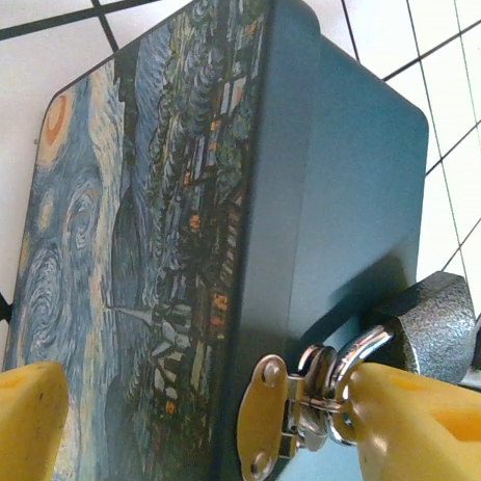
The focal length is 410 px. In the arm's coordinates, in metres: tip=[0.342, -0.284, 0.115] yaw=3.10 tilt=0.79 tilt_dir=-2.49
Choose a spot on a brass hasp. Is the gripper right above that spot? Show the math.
Brass hasp: pixel (262, 413)
Going straight down, the gripper lands at: (203, 383)
Offset right in the picture ≈ -0.002 m
Offset up in the picture ≈ 0.001 m
Picture right, in the arm's axes = (cos(yaw), sin(yaw)) = (cos(3.10), sin(3.10)) = (-0.999, 0.042)
Picture up, in the arm's axes = (-sin(yaw), cos(yaw)) = (-0.042, -0.999)
Move = offset right × picture right + offset up × picture up = -0.002 × (-0.999, 0.042) + 0.001 × (-0.042, -0.999) = (0.002, -0.001) m
Target = tip + move = (0.342, -0.284) + (0.002, -0.001) = (0.344, -0.285) m
Distance to move = √(0.002² + (-0.001)²) = 0.002 m
Lined up (within 0.02 m)? 0.002 < 0.02, so yes
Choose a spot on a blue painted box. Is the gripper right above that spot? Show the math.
Blue painted box: pixel (179, 221)
Going straight down, the gripper lands at: (203, 383)
Offset right in the picture ≈ -0.008 m
Offset up in the picture ≈ 0.037 m
Picture right, in the arm's axes = (cos(yaw), sin(yaw)) = (cos(3.10), sin(3.10)) = (-0.999, 0.042)
Picture up, in the arm's axes = (-sin(yaw), cos(yaw)) = (-0.042, -0.999)
Move = offset right × picture right + offset up × picture up = -0.008 × (-0.999, 0.042) + 0.037 × (-0.042, -0.999) = (0.006, -0.037) m
Target = tip + move = (0.342, -0.284) + (0.006, -0.037) = (0.348, -0.321) m
Distance to move = √(0.006² + (-0.037)²) = 0.037 m
Lined up (within 0.02 m)? 0.037 ≥ 0.02, so no
